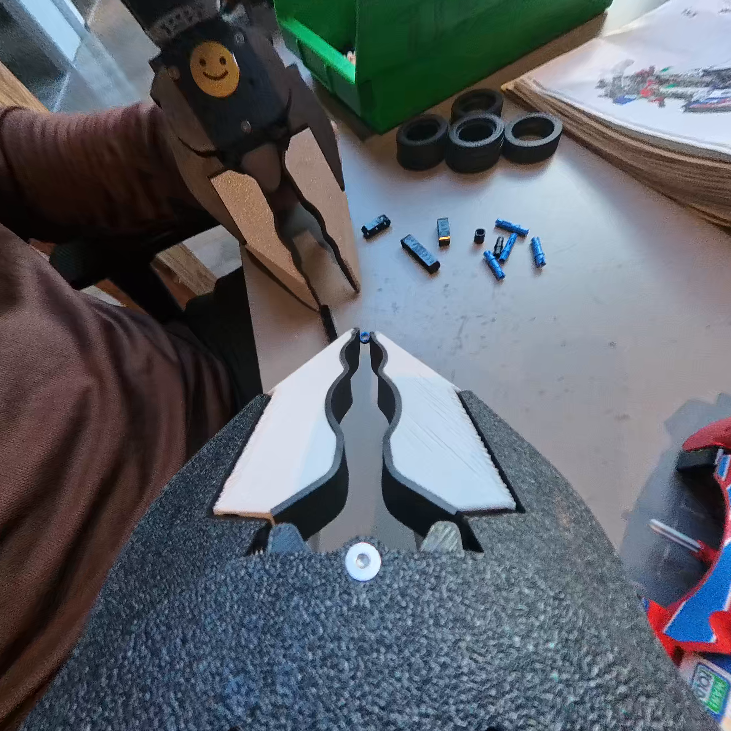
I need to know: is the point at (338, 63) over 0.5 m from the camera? No
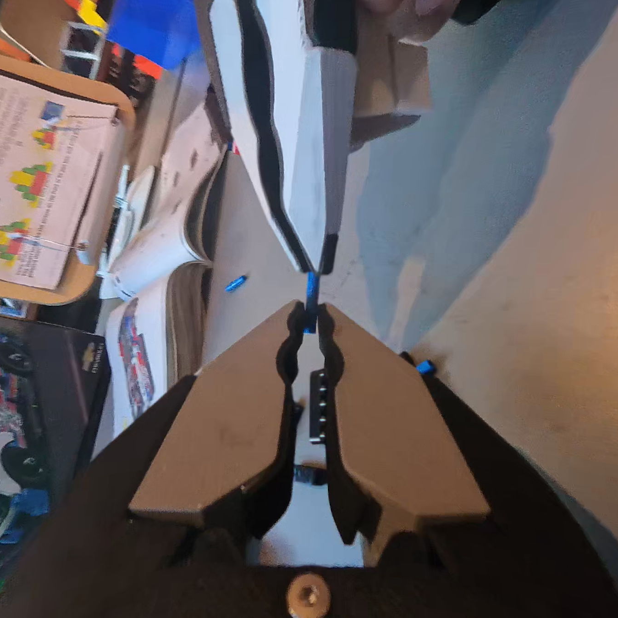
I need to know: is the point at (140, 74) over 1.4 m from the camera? Yes
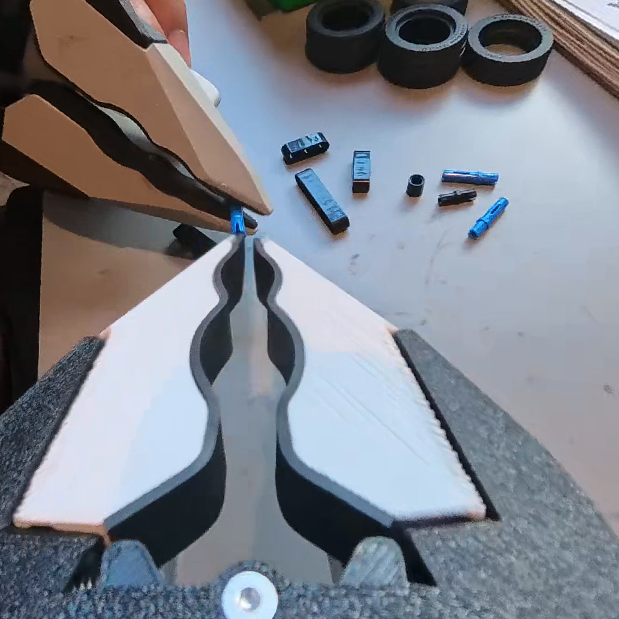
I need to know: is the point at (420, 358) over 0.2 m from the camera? No
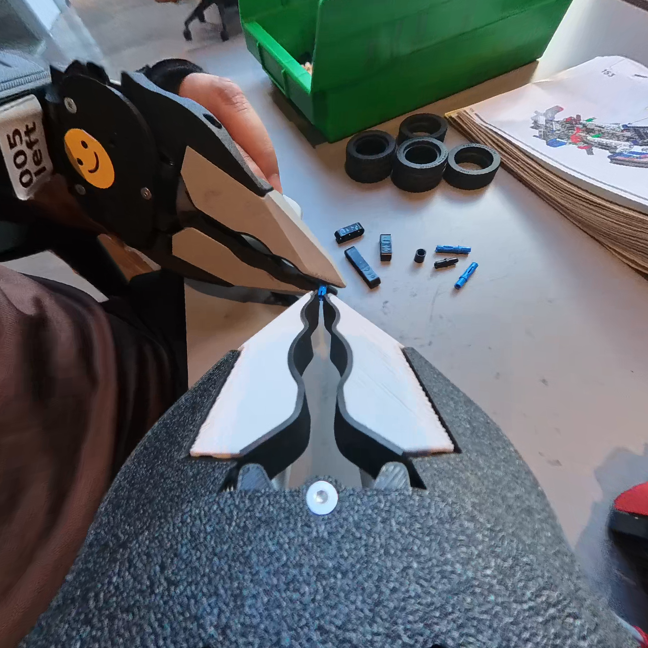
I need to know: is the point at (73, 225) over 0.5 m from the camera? No
